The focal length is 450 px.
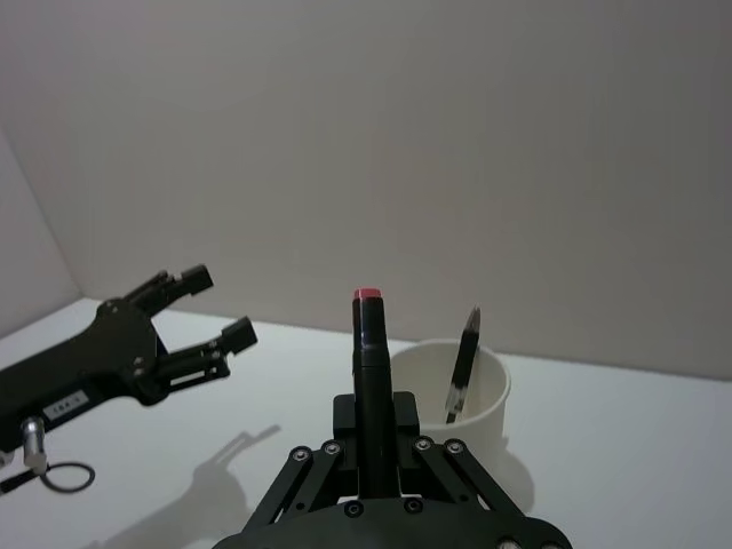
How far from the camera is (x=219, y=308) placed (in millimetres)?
668

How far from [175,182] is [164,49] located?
6.31 inches

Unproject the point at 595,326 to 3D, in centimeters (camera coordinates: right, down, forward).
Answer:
(22.4, 5.0, 43.2)

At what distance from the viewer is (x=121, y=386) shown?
10.21 inches

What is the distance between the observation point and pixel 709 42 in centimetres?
30.8

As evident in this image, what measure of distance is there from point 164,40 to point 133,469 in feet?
1.487

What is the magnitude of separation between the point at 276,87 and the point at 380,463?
422 mm

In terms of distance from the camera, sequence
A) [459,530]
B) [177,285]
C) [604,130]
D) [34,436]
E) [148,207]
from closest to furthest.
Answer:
[459,530]
[34,436]
[177,285]
[604,130]
[148,207]

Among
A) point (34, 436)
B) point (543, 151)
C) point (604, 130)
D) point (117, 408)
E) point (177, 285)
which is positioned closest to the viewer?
point (34, 436)

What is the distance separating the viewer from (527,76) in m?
0.364

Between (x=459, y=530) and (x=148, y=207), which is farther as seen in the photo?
(x=148, y=207)

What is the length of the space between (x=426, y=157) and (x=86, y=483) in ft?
1.423

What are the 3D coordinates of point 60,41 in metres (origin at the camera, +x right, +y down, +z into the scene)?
(-0.389, -0.300, 0.573)

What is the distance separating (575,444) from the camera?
364mm

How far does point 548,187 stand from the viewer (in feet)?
1.297

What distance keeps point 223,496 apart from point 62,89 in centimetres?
58.1

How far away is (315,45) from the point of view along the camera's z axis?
0.432 metres

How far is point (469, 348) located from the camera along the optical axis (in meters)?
0.308

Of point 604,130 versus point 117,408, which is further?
point 117,408

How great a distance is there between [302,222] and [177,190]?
0.194 meters

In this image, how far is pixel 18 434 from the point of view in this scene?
0.798 ft

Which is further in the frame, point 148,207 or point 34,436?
point 148,207

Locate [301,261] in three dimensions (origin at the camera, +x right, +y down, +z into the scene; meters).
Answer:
(-0.076, -0.017, 0.560)
